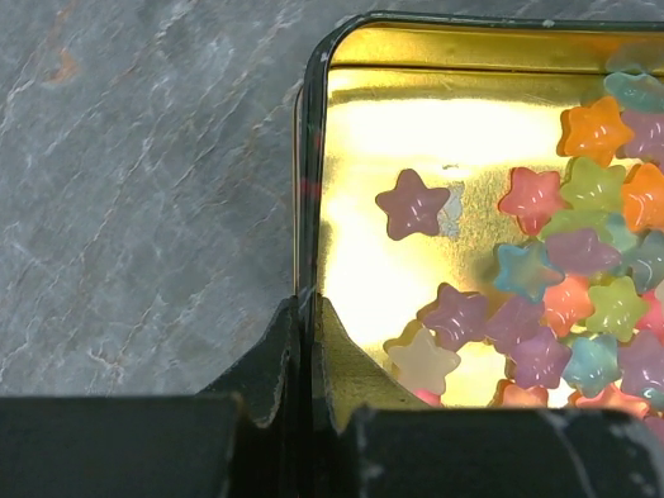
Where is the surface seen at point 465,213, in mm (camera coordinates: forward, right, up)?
(161, 43, 11)

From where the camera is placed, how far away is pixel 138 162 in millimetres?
222

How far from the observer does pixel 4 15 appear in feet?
0.740

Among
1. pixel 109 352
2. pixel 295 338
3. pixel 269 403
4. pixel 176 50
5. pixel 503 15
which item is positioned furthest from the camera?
pixel 109 352

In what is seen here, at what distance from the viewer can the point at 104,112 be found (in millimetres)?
222

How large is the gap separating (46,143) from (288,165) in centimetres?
12.0

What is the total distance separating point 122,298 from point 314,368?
6.63 inches

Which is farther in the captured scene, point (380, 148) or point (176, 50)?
point (176, 50)

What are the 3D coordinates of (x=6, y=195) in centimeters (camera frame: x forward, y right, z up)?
(23.7, -16.0, 2.6)

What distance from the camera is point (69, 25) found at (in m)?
0.220

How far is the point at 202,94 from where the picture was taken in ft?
0.698

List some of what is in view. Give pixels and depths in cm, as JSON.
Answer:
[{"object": "shallow gold rectangular metal tin", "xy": [408, 133], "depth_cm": 16.0}]

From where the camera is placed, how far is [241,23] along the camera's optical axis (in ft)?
0.676

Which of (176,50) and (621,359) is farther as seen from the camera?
(176,50)

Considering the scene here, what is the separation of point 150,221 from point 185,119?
0.049 m

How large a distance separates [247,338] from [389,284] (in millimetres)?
87

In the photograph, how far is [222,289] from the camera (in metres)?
0.222

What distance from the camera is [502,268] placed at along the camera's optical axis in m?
0.162
